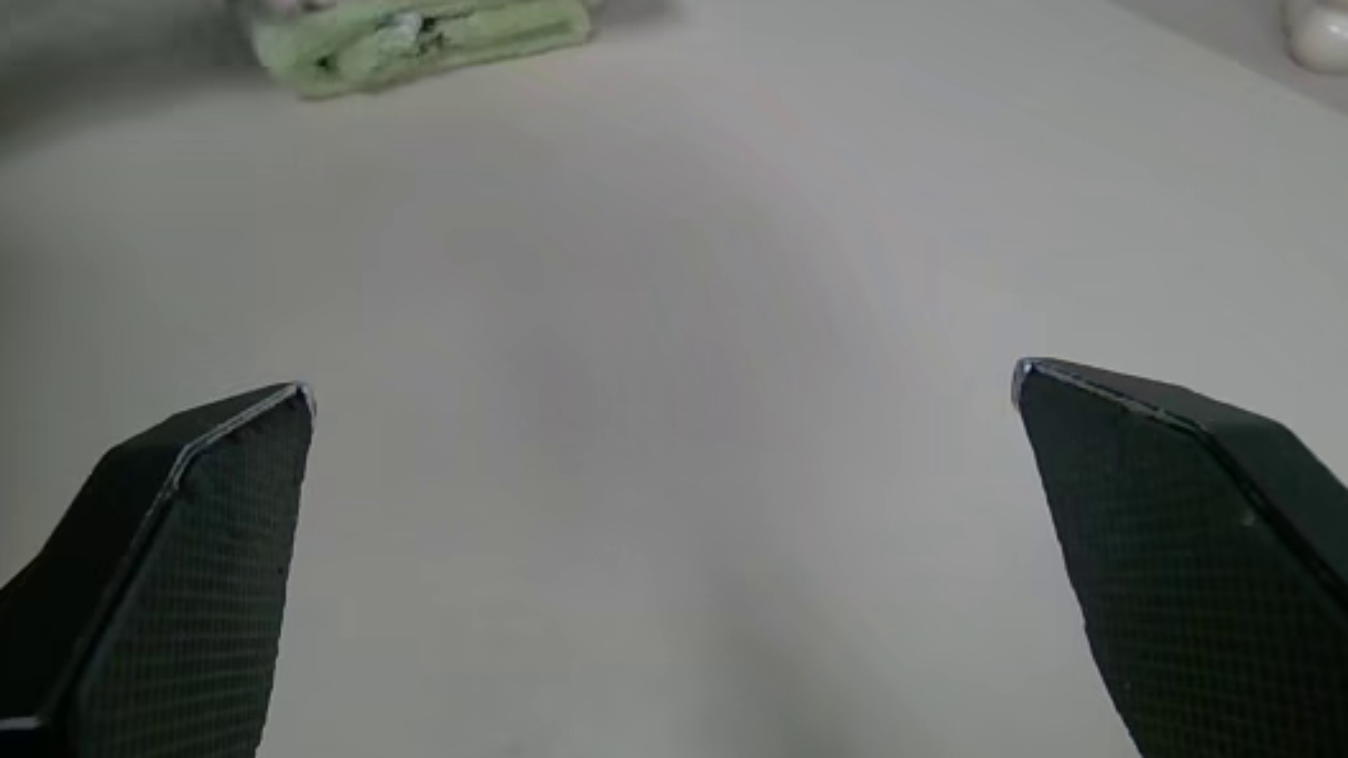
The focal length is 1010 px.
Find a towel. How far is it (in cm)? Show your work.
Position in the image: (404, 34)
Endpoints: (251, 32), (565, 45)
Size in pixels = √((565 − 251)² + (45 − 32)²) = 314 px
True size ≈ 13.8 cm
Depth = focal length × true size ÷ size in pixels = 1010 × 13.8 ÷ 314 = 44.4 cm
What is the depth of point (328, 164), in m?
0.396
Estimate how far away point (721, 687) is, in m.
0.215
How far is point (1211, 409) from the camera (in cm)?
7.7
